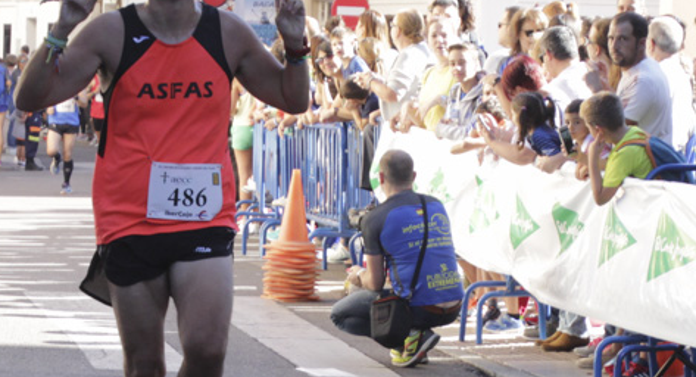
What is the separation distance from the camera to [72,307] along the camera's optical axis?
13513 millimetres

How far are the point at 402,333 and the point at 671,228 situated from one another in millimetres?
2030

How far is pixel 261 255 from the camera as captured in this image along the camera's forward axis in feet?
58.7

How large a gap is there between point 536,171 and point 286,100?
526 centimetres

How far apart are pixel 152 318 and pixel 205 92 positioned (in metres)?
0.75

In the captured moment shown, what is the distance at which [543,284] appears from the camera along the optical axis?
1104 centimetres

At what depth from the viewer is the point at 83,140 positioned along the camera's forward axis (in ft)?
141

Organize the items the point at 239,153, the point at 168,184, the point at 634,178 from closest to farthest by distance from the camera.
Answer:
the point at 168,184
the point at 634,178
the point at 239,153

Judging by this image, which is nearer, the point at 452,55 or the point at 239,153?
the point at 452,55

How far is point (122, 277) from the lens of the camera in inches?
234

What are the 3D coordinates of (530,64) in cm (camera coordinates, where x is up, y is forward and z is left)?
(83, 1267, -122)

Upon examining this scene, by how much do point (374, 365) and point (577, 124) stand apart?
1900 mm

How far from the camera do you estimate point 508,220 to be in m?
11.8

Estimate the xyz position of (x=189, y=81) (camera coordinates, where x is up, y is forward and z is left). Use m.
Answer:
(0.34, 5.97, 0.51)

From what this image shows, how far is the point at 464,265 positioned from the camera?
1314cm

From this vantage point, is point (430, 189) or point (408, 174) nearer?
point (408, 174)

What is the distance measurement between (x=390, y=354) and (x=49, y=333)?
7.24ft

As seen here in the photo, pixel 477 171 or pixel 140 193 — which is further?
pixel 477 171

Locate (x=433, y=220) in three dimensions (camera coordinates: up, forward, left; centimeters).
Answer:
(-18, 1094, -49)

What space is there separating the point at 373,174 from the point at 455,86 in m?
0.87

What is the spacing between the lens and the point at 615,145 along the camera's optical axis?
10055 mm

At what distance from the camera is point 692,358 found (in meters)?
9.81

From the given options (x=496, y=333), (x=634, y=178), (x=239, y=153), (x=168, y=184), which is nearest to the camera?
(x=168, y=184)
